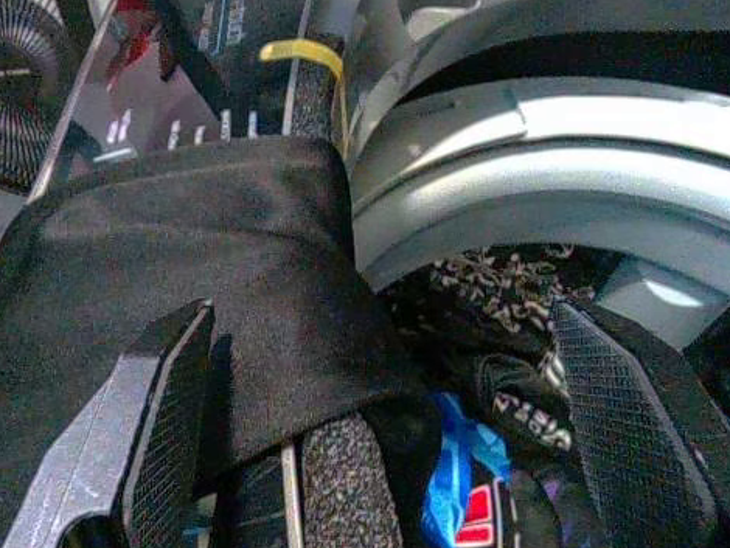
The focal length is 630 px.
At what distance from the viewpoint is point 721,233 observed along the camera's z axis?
38.7 cm

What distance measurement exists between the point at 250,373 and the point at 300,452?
0.019 m

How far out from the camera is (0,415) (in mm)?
134

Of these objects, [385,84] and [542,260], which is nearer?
[385,84]

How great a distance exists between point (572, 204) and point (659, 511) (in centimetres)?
32.8

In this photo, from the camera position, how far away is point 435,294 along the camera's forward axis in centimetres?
62.0

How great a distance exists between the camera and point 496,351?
0.628m

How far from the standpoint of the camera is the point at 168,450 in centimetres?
8.6

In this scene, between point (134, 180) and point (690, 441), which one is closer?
point (690, 441)

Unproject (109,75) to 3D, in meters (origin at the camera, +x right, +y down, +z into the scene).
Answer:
(-0.103, -0.080, 0.241)

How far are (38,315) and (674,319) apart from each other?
0.433 metres

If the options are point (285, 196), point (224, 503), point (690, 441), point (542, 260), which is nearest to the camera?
point (690, 441)

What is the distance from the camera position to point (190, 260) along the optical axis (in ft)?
0.502

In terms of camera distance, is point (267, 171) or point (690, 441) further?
point (267, 171)

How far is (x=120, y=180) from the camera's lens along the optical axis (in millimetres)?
186

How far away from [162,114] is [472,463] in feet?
1.209

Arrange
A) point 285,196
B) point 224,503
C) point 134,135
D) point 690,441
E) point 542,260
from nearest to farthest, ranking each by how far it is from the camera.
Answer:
point 690,441 → point 224,503 → point 285,196 → point 134,135 → point 542,260

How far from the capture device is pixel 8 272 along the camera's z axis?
6.62 inches

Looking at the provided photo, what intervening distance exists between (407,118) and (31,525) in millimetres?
357

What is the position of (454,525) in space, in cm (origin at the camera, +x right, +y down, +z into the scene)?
(5.9, 16.9, 44.0)

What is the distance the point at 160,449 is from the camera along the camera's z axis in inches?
3.25

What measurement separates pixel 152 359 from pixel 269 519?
47 mm

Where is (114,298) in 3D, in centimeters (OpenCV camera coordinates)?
(-6.2, 0.6, 15.0)
